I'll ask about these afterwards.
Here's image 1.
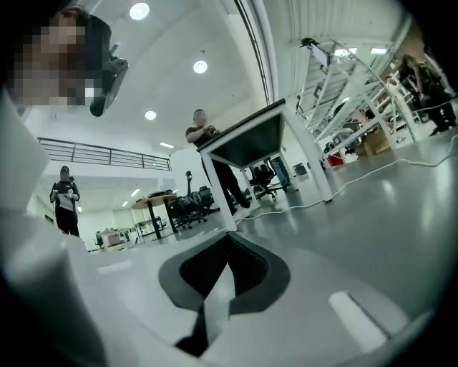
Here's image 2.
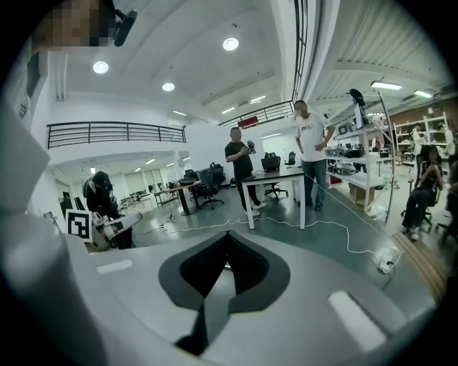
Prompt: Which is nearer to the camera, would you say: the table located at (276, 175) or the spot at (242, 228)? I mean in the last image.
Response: the table located at (276, 175)

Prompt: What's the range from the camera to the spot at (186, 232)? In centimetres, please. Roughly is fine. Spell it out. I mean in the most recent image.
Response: one hundred seventy-nine centimetres

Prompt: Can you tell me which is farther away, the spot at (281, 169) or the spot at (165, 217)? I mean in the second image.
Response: the spot at (165, 217)

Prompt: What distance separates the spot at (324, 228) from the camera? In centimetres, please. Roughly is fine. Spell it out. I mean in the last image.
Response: one hundred two centimetres

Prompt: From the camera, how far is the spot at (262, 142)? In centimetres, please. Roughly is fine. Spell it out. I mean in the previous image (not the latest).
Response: one hundred twenty-two centimetres

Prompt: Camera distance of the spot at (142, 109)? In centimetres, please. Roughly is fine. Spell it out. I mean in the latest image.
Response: three hundred ninety-nine centimetres

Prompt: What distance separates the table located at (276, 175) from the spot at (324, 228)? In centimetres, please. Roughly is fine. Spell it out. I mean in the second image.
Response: ninety-four centimetres

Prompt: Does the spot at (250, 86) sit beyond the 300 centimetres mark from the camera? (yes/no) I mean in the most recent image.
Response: yes

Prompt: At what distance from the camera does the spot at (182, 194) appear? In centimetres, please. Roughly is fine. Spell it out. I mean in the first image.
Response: four hundred ninety-four centimetres

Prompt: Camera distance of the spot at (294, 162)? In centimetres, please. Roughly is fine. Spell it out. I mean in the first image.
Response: five hundred thirty-six centimetres

